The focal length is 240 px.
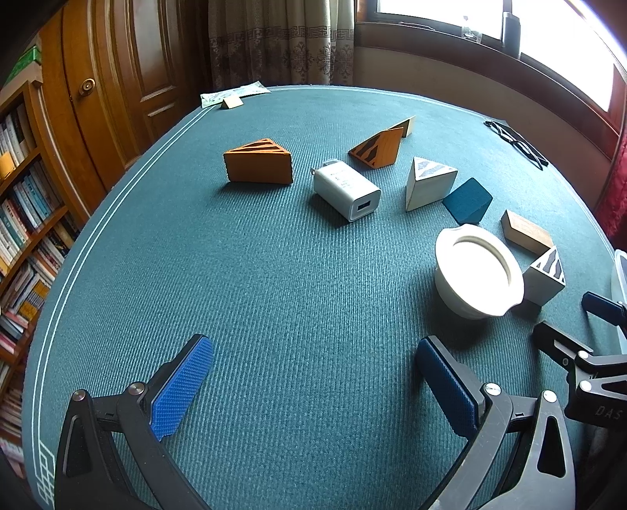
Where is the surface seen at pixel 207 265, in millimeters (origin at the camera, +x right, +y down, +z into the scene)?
(-67, 0, 142)

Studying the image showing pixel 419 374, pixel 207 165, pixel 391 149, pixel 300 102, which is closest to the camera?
pixel 419 374

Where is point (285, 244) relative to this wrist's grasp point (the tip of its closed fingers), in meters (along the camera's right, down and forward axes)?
(-0.017, -0.048, 0.021)

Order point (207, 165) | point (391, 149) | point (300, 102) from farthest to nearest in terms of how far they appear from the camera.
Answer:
point (300, 102)
point (207, 165)
point (391, 149)

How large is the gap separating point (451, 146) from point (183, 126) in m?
0.413

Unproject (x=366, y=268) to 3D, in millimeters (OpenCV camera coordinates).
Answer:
(32, 2, 141)

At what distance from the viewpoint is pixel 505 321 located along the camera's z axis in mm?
115

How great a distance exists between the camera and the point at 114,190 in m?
0.206

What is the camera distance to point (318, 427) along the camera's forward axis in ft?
0.292

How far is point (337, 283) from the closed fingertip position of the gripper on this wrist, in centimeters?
2.8

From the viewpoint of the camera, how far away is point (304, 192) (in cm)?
18.4

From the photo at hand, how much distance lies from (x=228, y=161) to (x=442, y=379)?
206 millimetres

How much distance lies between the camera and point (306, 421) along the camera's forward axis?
0.091 metres

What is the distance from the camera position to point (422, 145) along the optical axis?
25.0 centimetres

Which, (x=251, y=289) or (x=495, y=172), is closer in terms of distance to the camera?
(x=251, y=289)

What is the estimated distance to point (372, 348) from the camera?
11.2cm

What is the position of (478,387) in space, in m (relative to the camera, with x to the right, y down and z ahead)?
(0.059, 0.044, 0.063)

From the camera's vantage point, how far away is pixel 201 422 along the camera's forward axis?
0.284 feet

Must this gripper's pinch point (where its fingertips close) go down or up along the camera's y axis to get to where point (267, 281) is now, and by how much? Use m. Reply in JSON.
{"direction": "up", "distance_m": 0.026}

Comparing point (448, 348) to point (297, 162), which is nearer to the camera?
point (448, 348)

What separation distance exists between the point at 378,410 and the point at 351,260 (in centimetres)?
8.6

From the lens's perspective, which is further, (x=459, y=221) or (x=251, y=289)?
(x=459, y=221)

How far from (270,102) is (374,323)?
408mm

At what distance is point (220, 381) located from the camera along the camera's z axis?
0.100 metres

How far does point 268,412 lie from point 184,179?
0.717ft

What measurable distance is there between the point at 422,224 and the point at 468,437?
0.476ft

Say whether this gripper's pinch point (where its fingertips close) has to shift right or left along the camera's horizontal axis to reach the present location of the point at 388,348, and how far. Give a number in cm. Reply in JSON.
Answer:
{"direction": "right", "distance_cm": 3.8}
